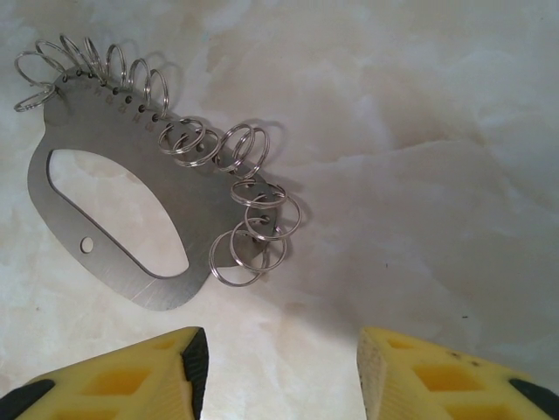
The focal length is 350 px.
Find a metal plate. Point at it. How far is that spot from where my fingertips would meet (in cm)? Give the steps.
Where the fingertips would meet: at (282, 343), depth ≈ 9.3 cm
Metal plate: at (88, 118), depth ≈ 18.0 cm
Forward = object depth - fingertip depth = 18.0 - 9.3 = 8.7 cm
Right of the fingertips ≈ -10.1 cm
Down from the fingertips ≈ -8.5 cm
Straight-line distance = sqrt(forward^2 + right^2 + down^2) = sqrt(8.7^2 + (-10.1)^2 + (-8.5)^2) = 15.8 cm
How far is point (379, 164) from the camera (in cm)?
13.6
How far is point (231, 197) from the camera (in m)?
0.151
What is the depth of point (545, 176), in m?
0.120
